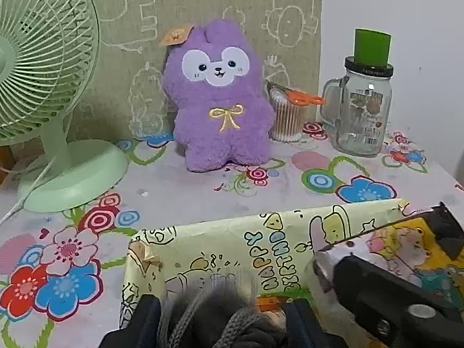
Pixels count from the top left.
Q: The purple plush toy, the green lid: which is bigger in real life?
a: the green lid
b: the purple plush toy
A: b
Q: to bring the green lid to the green desk fan, closer to camera or farther from camera?
a: farther
b: closer
A: b
Q: For the yellow cartoon-print fabric box at x=168, y=261 to end up at the green lid, does it shift right or left?
a: left
b: right
A: b
Q: Considering only the image's vertical axis, to reach the green desk fan, which way does the yellow cartoon-print fabric box at x=168, y=261 need to move?
a: up
b: down
A: a
